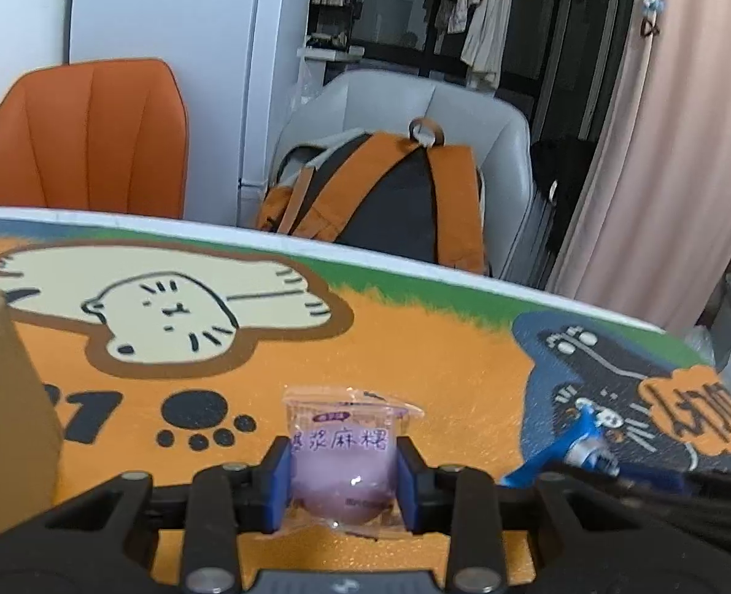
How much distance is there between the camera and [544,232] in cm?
166.5

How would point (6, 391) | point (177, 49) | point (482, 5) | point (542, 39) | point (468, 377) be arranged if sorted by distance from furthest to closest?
point (542, 39) > point (482, 5) > point (177, 49) > point (468, 377) > point (6, 391)

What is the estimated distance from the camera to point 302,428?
144mm

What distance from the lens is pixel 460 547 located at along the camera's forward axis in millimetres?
67

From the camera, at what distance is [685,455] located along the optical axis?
0.26 meters

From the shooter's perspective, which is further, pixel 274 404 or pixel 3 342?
pixel 274 404

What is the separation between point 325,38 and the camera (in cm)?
256.9

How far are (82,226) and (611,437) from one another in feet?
1.66

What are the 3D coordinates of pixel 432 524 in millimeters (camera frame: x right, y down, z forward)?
(17, 54, 100)

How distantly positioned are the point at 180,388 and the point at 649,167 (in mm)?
1602

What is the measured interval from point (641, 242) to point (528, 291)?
1.33 m

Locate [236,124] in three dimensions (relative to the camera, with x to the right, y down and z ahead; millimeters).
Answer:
(-282, -391, 948)

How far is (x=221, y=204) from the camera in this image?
3.412 feet

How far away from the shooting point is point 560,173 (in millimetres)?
1546

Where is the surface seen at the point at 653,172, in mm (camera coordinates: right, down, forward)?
(995, -450, 1317)

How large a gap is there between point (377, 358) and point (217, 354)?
0.341 feet

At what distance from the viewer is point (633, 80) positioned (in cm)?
117.1

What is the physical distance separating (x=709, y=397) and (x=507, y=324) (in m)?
0.22

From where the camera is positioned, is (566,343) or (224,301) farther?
(566,343)

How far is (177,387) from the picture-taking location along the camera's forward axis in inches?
9.57

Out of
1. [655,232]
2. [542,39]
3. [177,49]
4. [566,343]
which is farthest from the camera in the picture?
[542,39]

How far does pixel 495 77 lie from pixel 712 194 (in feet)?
4.21

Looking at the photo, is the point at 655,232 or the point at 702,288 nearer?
the point at 655,232
